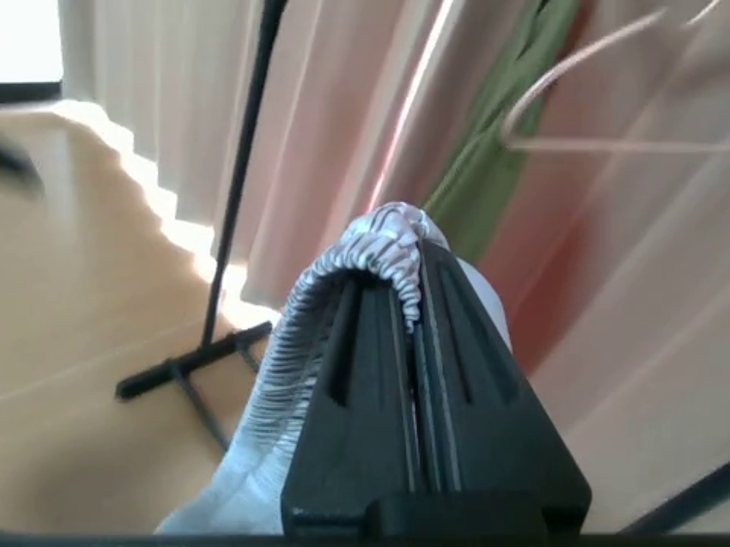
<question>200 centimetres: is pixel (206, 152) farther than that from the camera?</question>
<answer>no</answer>
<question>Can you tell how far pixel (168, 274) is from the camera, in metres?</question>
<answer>It's roughly 1.196 metres from the lens.</answer>
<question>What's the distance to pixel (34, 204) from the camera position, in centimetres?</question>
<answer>Estimated at 124.1 centimetres.</answer>
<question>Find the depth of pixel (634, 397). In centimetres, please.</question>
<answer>66.2 centimetres from the camera.</answer>
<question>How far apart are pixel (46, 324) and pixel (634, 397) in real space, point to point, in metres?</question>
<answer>Just about 1.095 metres.</answer>
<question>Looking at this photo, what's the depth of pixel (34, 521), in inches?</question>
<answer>About 31.0 inches.</answer>
